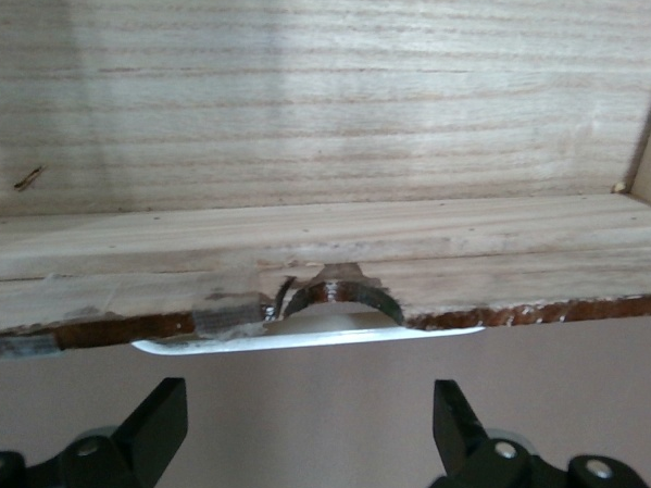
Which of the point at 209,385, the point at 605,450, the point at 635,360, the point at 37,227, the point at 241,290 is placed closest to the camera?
the point at 241,290

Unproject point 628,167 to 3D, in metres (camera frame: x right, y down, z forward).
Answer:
(0.141, -0.036, 0.192)

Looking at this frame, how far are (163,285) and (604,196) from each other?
0.637 feet

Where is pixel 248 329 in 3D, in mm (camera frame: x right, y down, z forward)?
(-24, 27, 132)

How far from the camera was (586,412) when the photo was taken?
384 mm

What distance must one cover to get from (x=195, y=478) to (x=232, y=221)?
0.291 metres

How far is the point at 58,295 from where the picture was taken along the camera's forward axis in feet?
0.451

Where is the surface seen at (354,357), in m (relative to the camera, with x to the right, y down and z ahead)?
(0.023, 0.090, 0.334)

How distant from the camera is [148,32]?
0.153 meters

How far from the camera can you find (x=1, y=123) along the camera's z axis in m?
0.161

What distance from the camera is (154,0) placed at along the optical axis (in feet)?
0.488

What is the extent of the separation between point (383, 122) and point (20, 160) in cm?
14.5

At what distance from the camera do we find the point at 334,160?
0.178 meters

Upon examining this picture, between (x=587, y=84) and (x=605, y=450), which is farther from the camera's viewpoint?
(x=605, y=450)

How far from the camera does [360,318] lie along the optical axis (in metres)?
0.176

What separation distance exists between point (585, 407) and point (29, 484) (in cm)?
42.9

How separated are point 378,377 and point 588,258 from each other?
0.722 ft

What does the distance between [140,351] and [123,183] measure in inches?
7.17

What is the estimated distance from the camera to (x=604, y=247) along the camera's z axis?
16.4 cm

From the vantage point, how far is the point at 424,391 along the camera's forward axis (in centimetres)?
35.4

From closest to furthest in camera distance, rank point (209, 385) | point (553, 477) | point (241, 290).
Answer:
point (553, 477), point (241, 290), point (209, 385)

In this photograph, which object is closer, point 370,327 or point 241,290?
point 241,290

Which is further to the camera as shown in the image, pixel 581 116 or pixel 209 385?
pixel 209 385
